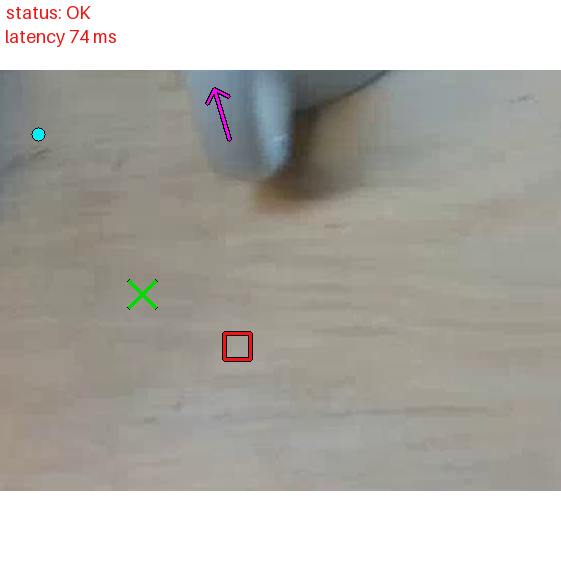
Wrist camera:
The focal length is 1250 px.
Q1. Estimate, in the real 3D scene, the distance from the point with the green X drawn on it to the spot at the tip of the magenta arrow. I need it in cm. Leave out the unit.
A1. 7.1

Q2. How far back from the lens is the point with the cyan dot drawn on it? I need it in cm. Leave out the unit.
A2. 37.1

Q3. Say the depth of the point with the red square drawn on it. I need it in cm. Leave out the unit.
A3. 32.1

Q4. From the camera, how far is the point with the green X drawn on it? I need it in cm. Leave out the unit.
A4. 33.4

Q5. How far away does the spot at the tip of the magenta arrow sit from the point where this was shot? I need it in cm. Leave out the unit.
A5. 28.6

